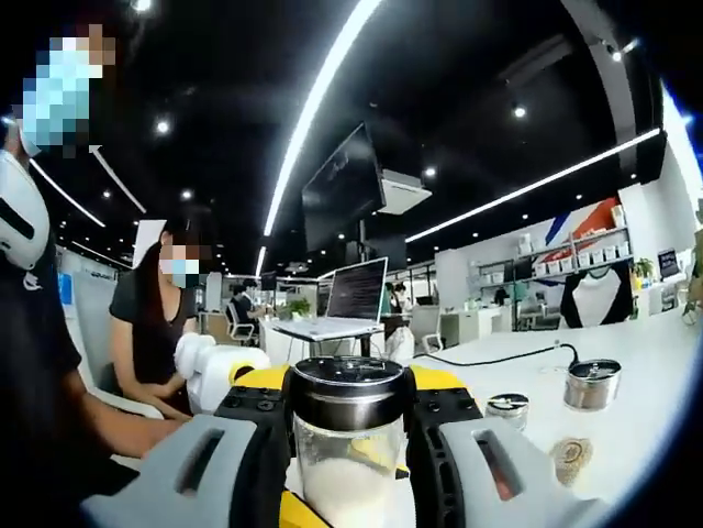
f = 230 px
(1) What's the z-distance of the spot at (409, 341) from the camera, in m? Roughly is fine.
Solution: 2.1
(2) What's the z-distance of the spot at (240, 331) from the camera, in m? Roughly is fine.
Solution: 3.2
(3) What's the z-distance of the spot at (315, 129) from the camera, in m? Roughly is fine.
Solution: 2.5
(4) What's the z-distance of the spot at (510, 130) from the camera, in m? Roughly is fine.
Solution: 2.1
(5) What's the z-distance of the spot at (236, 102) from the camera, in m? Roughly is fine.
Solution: 1.9
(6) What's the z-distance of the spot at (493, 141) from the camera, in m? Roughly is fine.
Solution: 2.4
